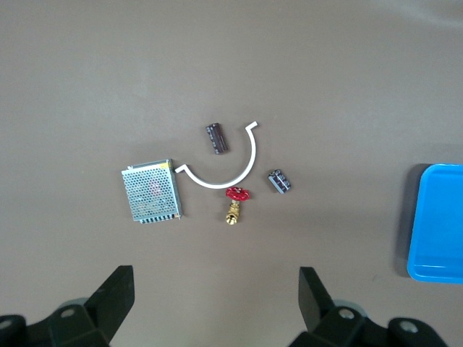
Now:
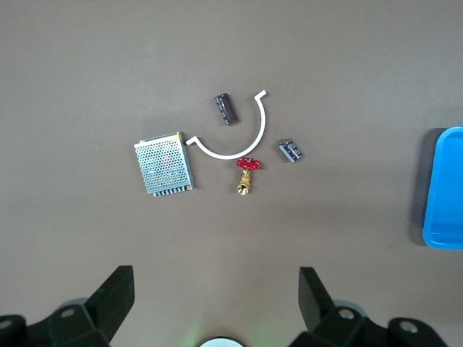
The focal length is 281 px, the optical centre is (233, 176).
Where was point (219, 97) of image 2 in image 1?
[210, 126]
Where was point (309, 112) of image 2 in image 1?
[299, 144]
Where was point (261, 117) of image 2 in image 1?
[252, 147]
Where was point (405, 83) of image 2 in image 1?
[392, 119]
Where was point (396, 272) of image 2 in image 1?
[381, 303]
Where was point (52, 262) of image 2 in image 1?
[28, 289]
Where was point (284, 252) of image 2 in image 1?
[271, 282]
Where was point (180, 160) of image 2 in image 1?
[168, 189]
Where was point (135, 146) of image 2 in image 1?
[123, 173]
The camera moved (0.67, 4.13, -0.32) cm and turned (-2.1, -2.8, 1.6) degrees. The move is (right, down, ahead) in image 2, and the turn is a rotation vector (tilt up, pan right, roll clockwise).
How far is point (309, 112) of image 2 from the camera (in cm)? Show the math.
Match in image 1: (299, 144)
Lens distortion: small
Corrected for the turn = (299, 144) rotated by (2.1, 2.8, -1.6) degrees = (313, 131)
Parallax in y = 131 - 112 = 19 px
Pixels from centre = 131 - 176 = -45 px
Depth = (focal length × move down - pixels from centre × move ahead) / parallax = (281 × 4.13 - (-45) × (-0.32)) / 19 = (1160.53 - 14.4) / 19 = 1146.13 / 19 = 60.3 cm
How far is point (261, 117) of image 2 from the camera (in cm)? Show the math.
Match in image 1: (252, 147)
Lens distortion: small
Corrected for the turn = (252, 147) rotated by (2.1, 2.8, -1.6) degrees = (265, 136)
Parallax in y = 136 - 117 = 19 px
Pixels from centre = 136 - 176 = -40 px
Depth = (focal length × move down - pixels from centre × move ahead) / parallax = (281 × 4.13 - (-40) × (-0.32)) / 19 = (1160.53 - 12.8) / 19 = 1147.73 / 19 = 60.4 cm
